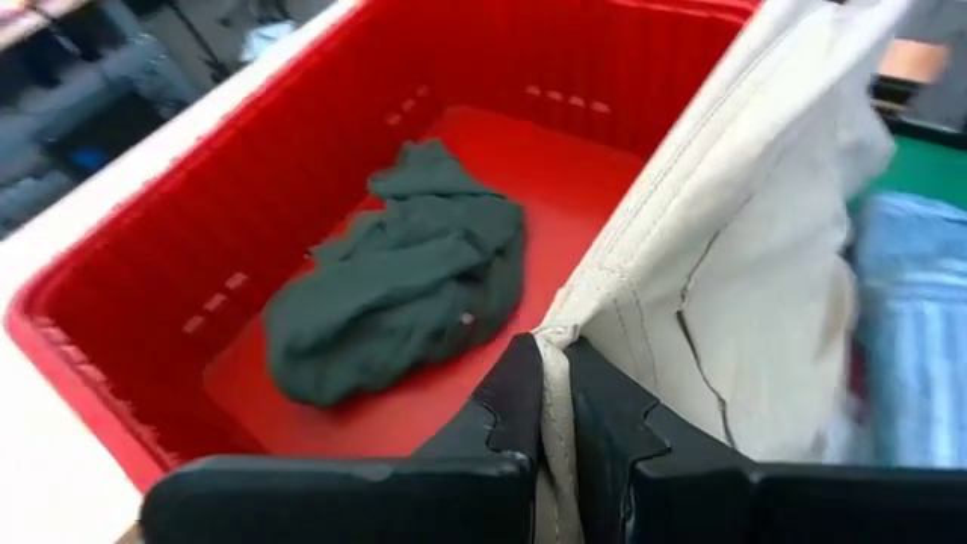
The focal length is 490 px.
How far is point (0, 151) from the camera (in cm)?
225.1
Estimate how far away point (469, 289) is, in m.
0.485
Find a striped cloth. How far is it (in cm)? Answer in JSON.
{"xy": [911, 244], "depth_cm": 38.8}
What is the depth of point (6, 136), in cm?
222.1
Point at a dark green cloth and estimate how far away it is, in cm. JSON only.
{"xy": [408, 296], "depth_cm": 47.2}
